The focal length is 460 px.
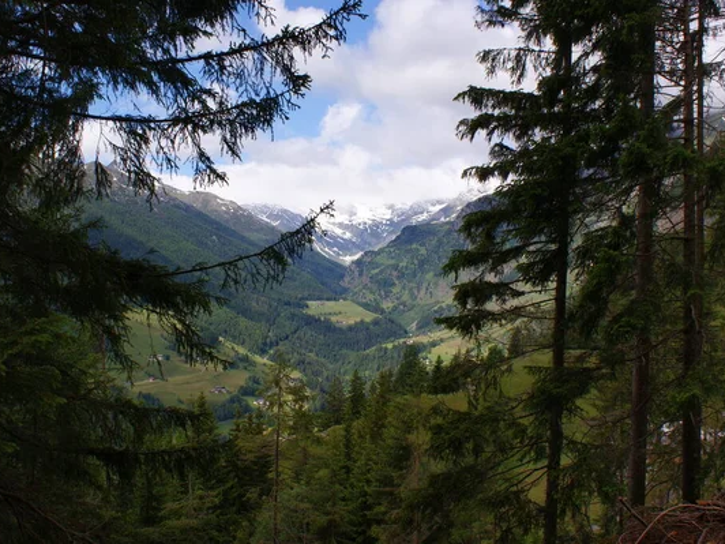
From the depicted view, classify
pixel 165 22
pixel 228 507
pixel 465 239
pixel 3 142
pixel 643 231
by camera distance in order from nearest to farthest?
pixel 3 142 → pixel 165 22 → pixel 643 231 → pixel 465 239 → pixel 228 507

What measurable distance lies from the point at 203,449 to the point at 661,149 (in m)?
6.77

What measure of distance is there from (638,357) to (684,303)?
103 cm

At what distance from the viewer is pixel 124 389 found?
10.9 m

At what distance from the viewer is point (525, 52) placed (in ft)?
28.5

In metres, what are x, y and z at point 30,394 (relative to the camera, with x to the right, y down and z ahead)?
(-2.20, 0.81, 2.98)

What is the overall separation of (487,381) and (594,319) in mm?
2184

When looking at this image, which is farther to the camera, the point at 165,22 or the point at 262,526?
the point at 262,526

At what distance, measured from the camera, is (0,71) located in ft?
13.8

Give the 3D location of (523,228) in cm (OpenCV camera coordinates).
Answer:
(267, -72, 779)

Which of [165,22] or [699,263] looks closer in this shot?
[165,22]

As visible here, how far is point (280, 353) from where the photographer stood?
17530mm

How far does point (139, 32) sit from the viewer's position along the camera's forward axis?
4.37 m

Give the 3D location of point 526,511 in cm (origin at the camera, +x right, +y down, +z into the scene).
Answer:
(259, 379, 742)

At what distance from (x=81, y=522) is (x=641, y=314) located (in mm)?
6859

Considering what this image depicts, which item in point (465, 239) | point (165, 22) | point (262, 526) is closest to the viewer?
point (165, 22)

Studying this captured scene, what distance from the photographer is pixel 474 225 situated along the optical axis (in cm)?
814

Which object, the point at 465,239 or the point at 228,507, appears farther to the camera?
the point at 228,507

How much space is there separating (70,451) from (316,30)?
522 cm

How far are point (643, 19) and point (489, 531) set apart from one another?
1504 centimetres

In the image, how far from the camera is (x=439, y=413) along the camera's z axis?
860 cm

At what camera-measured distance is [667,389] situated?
23.1 feet

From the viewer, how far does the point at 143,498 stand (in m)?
18.0
